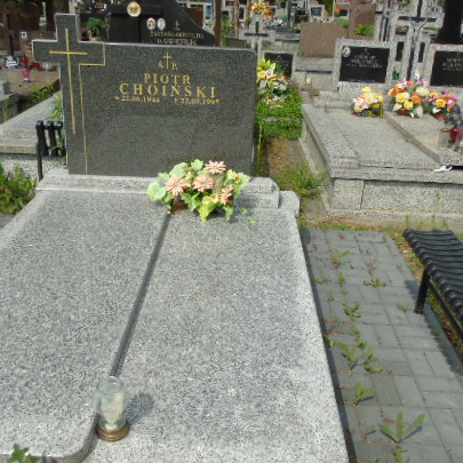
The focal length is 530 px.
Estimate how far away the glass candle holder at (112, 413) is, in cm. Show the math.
Edge pixels: (108, 376), (114, 441)
Actual size ≈ 18.9 cm
Apparent size = √((114 - 108)² + (441 - 376)²) = 65 px
Depth = focal length · actual size / apparent size = 530 · 18.9 / 65 = 154.1 cm
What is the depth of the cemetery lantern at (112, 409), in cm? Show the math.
Edge pixels: (111, 376), (113, 441)
Actual size ≈ 18.8 cm
Apparent size = √((113 - 111)² + (441 - 376)²) = 65 px
Depth = focal length · actual size / apparent size = 530 · 18.8 / 65 = 153.3 cm
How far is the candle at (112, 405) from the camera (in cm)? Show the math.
Edge pixels: (110, 376), (113, 441)
Actual size ≈ 18.8 cm
Apparent size = √((113 - 110)² + (441 - 376)²) = 65 px
Depth = focal length · actual size / apparent size = 530 · 18.8 / 65 = 153.3 cm
